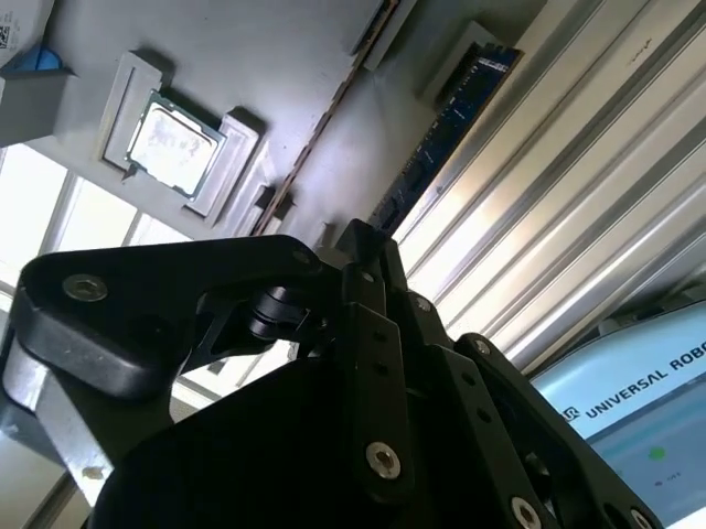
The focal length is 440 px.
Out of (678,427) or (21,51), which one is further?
(678,427)

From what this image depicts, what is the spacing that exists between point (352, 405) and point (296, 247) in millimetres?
56

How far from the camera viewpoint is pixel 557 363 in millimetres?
235

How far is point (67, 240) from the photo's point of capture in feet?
0.81

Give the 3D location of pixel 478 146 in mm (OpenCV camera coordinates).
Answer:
(60, -56, 207)

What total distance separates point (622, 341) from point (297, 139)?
190 mm

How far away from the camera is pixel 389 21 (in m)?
0.16

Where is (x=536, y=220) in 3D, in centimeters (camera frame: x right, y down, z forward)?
(9.4, -2.2, 22.2)

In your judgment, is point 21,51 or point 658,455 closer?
point 21,51

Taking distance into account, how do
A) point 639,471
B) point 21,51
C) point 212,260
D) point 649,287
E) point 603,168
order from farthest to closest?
point 639,471
point 649,287
point 603,168
point 21,51
point 212,260

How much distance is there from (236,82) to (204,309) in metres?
0.14

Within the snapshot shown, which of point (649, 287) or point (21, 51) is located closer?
point (21, 51)

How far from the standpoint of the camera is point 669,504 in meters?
0.27

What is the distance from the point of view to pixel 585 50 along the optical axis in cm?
18.6

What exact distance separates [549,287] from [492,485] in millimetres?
198

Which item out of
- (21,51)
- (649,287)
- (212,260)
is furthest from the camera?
(649,287)

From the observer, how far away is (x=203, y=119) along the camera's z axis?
0.20m

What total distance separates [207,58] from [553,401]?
0.24 meters

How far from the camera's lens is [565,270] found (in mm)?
234

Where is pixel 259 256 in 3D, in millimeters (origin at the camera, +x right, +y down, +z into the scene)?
(-22, -2, 104)

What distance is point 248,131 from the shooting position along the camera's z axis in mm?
195

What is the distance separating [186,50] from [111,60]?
3.6 cm

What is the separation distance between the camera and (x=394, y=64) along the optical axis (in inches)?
7.37
